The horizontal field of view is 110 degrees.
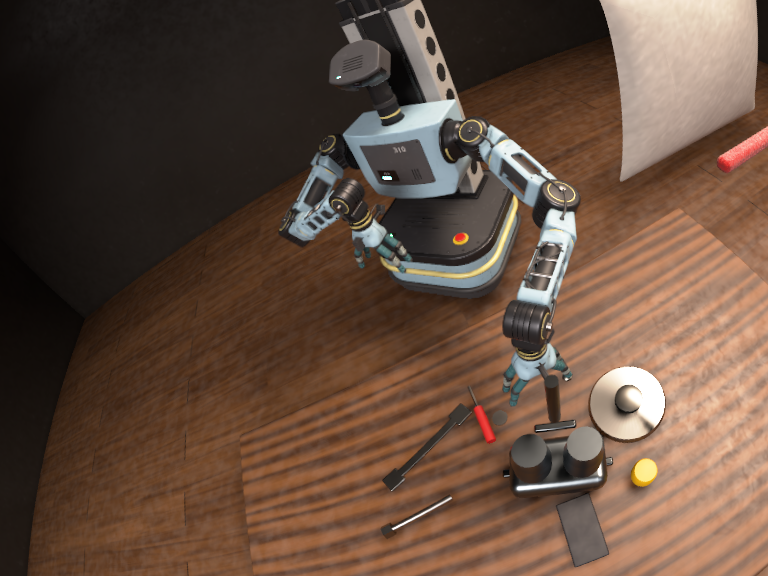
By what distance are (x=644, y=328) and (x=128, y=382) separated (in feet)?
7.680

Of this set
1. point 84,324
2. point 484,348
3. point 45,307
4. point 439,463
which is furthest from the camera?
point 84,324

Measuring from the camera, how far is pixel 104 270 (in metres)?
2.562

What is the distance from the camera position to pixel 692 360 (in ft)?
2.592

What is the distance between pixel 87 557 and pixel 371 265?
6.236 ft

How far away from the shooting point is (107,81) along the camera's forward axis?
178.3 cm

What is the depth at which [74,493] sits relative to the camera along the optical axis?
1.453 metres

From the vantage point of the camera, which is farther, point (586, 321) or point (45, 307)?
point (45, 307)

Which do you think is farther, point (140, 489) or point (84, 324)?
point (84, 324)

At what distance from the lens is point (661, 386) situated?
787mm

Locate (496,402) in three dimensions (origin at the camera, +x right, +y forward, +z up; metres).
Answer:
(0.289, 0.971, -0.294)

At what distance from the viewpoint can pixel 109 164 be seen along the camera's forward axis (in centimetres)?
210.9

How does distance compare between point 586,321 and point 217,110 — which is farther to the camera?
point 217,110

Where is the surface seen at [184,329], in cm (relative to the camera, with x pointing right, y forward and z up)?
(-105.5, 192.9, -22.0)

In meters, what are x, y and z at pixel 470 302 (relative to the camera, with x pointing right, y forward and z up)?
(0.289, 1.312, -0.048)

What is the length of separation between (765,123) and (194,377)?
3.019 m

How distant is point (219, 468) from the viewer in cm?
125.8

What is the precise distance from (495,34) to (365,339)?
2.218 metres

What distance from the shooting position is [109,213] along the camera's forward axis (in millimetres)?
2313

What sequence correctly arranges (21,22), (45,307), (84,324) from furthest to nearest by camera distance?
(84,324) → (45,307) → (21,22)

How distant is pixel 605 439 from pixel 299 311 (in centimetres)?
124.0

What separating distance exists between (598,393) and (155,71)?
8.625 ft

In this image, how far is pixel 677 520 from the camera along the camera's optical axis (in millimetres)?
587
